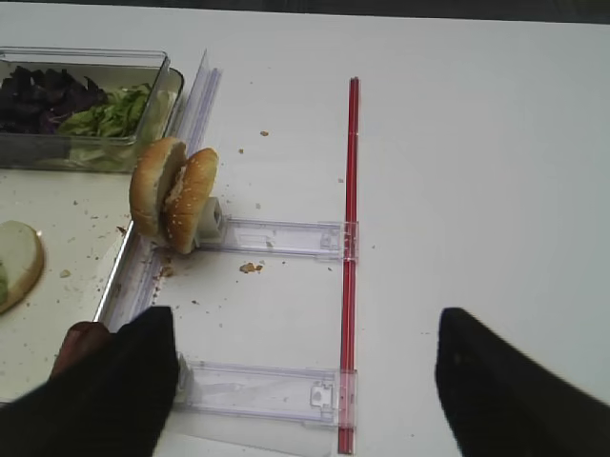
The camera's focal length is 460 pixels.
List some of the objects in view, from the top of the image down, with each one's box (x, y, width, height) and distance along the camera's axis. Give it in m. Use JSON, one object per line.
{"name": "clear plastic container", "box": [0, 48, 183, 124], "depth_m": 0.500}
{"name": "clear plastic rail", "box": [176, 50, 45, 107], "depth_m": 0.498}
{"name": "purple leafy vegetable", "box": [0, 66, 108, 68], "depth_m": 0.486}
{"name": "red strip", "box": [338, 78, 21, 376], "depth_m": 0.345}
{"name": "green lettuce", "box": [57, 84, 94, 54], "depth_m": 0.464}
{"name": "green lettuce", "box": [38, 90, 138, 82], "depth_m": 0.444}
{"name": "bread bun", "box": [130, 137, 57, 108], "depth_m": 0.338}
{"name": "bread bun", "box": [165, 149, 53, 105], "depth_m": 0.340}
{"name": "clear plastic rail", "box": [198, 217, 159, 44], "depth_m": 0.409}
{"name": "bread bun", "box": [0, 221, 44, 92], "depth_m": 0.387}
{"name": "green lettuce", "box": [0, 260, 9, 45], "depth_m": 0.365}
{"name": "clear plastic rail", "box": [174, 358, 182, 69], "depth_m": 0.330}

